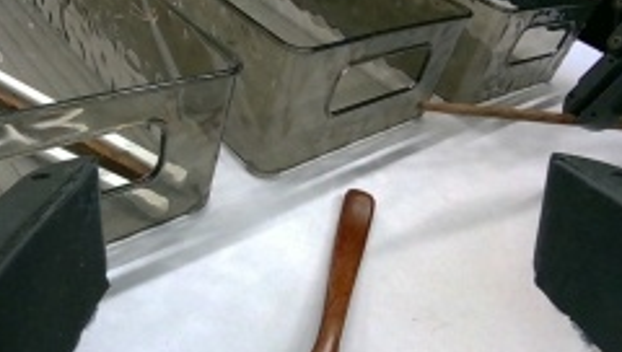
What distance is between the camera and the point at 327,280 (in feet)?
0.792

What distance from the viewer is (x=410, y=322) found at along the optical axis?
24.3 centimetres

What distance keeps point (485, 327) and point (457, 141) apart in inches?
5.92

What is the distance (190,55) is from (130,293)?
10.3cm

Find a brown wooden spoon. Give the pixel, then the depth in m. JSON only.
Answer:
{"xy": [340, 262], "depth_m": 0.248}

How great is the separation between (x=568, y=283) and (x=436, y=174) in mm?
236

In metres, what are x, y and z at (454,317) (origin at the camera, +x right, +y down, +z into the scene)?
(0.062, 0.061, 0.253)

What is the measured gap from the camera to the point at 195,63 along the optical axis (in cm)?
23.9

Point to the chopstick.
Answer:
(506, 112)

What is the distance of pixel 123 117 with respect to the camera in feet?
0.621

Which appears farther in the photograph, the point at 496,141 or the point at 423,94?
the point at 496,141

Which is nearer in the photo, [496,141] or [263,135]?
[263,135]

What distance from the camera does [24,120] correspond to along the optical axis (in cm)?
16.3

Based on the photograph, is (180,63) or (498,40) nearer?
(180,63)

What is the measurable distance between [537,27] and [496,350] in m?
0.242

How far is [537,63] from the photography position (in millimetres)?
434

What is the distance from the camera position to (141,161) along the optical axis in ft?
0.866

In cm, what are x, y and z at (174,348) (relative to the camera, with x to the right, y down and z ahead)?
(-4.9, 6.2, 20.4)

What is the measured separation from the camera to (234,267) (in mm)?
240
